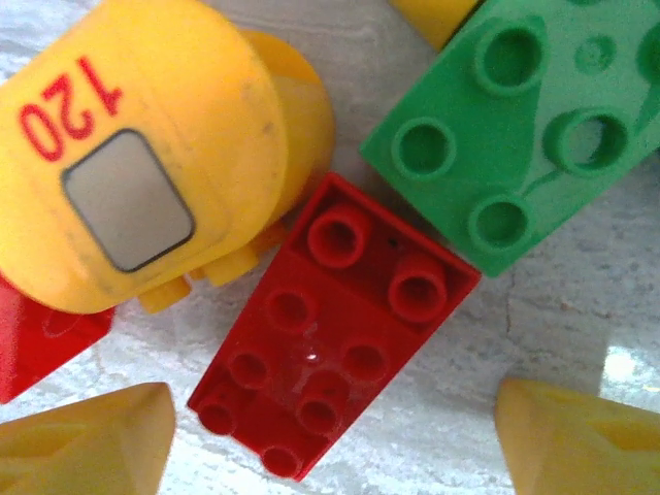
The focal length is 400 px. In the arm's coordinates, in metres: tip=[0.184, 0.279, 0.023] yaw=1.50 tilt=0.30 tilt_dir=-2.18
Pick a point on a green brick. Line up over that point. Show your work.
Green brick: pixel (516, 135)
Spot straight below the gripper: (335, 400)
Gap right in the picture ≈ 0.031 m
Gap up in the picture ≈ 0.058 m
Picture right, in the arm's axes = (cos(yaw), sin(yaw)) = (cos(1.50), sin(1.50)) = (0.071, 0.997)
Picture up, in the arm's axes = (-sin(yaw), cos(yaw)) = (-0.997, 0.071)
Move = gap right × picture right + gap up × picture up = 0.031 × (0.071, 0.997) + 0.058 × (-0.997, 0.071) = (-0.056, 0.035) m
Target = tip + move = (0.184, 0.279) + (-0.056, 0.035) = (0.128, 0.314) m
Length of the move = √((-0.056)² + 0.035²) = 0.066 m
Lined up already (within 0.02 m)? 0.066 ≥ 0.02, so no
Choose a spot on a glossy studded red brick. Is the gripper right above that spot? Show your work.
Glossy studded red brick: pixel (335, 325)
Spot straight below the gripper: (335, 400)
Gap right in the picture ≈ 0.003 m
Gap up in the picture ≈ 0.025 m
Picture right, in the arm's axes = (cos(yaw), sin(yaw)) = (cos(1.50), sin(1.50)) = (0.071, 0.997)
Picture up, in the arm's axes = (-sin(yaw), cos(yaw)) = (-0.997, 0.071)
Move = gap right × picture right + gap up × picture up = 0.003 × (0.071, 0.997) + 0.025 × (-0.997, 0.071) = (-0.025, 0.005) m
Target = tip + move = (0.184, 0.279) + (-0.025, 0.005) = (0.159, 0.284) m
Length of the move = √((-0.025)² + 0.005²) = 0.025 m
Lined up (within 0.02 m)? 0.025 ≥ 0.02, so no
